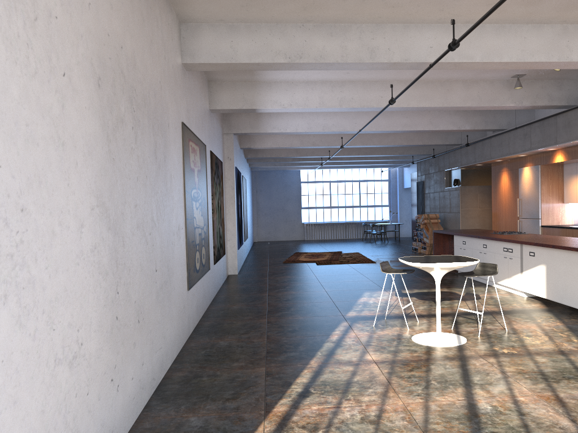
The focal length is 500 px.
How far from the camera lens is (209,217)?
8806 mm

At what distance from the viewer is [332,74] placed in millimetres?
8957

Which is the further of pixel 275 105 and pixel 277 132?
pixel 277 132

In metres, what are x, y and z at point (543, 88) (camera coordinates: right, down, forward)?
(4.54, -2.71, 9.75)

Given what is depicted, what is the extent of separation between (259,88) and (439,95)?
344 centimetres

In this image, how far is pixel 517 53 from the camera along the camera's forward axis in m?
6.70

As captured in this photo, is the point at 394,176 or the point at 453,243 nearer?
the point at 453,243

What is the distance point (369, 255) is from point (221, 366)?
38.0 ft

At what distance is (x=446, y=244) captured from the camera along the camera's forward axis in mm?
12417

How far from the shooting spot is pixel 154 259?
4.57m

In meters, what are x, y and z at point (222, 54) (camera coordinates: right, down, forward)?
(-1.12, -2.21, 6.39)

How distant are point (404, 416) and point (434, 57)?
15.6 ft

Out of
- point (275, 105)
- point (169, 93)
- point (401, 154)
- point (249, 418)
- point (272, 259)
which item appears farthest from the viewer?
point (401, 154)

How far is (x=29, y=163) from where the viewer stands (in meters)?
2.22

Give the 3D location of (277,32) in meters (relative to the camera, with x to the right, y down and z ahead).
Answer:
(-0.43, -2.50, 6.43)

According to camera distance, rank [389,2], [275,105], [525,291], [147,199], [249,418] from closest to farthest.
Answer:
[249,418]
[147,199]
[389,2]
[525,291]
[275,105]

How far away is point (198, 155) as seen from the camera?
300 inches

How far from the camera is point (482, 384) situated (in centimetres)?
435

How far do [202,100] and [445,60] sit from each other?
394cm

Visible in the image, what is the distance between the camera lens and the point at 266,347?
18.7 ft

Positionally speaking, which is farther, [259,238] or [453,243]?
[259,238]

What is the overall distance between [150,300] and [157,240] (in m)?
0.61

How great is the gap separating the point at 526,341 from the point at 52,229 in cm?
508
